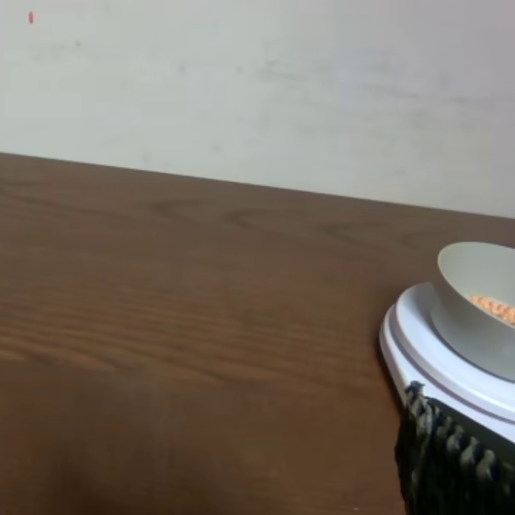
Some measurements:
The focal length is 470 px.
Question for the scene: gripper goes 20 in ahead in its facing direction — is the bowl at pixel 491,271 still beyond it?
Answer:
no
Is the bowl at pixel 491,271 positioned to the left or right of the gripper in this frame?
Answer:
right
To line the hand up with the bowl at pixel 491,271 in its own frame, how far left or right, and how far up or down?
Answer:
right 9.3 in, then down 3.8 in
